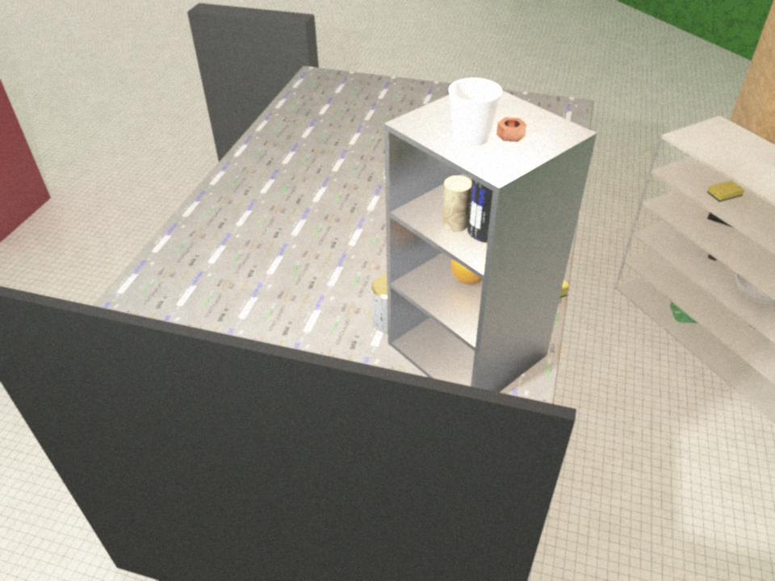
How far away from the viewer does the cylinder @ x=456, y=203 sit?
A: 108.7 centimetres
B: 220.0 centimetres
A: 108.7 centimetres
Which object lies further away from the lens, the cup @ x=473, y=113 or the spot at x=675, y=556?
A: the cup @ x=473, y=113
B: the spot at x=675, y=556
B: the spot at x=675, y=556
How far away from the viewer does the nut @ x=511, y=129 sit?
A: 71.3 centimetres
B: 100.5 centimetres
B: 100.5 centimetres
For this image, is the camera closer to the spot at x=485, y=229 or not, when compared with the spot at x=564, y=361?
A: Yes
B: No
A: Yes
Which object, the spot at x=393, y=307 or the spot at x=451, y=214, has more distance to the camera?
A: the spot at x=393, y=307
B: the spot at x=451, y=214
A: the spot at x=393, y=307
